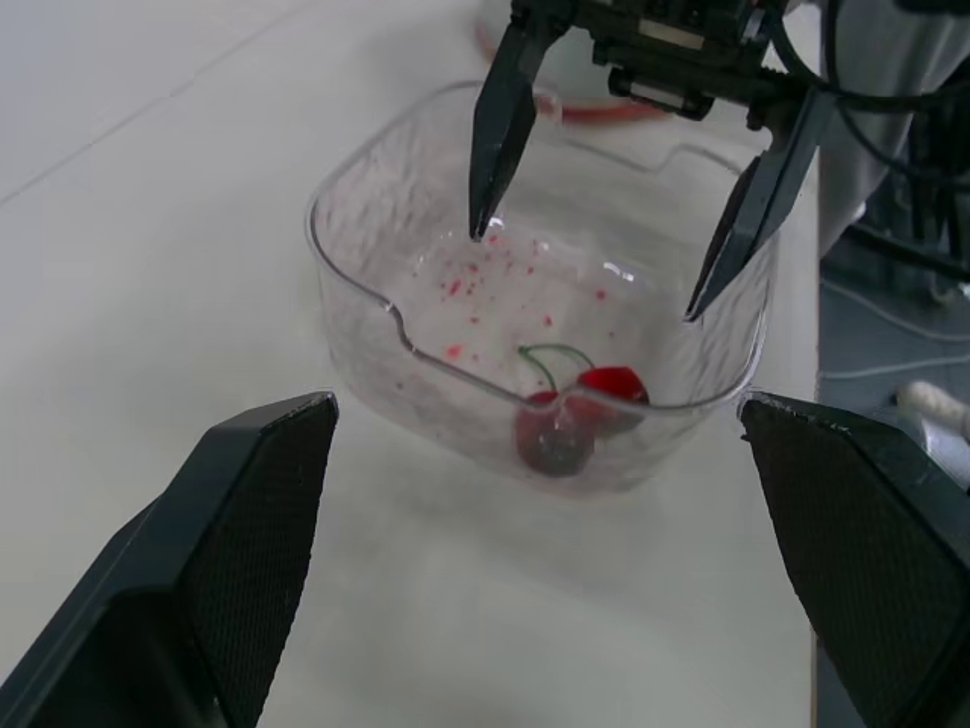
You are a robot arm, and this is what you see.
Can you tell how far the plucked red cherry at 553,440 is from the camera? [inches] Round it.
9 inches

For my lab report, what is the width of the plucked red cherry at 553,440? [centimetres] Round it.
3 centimetres

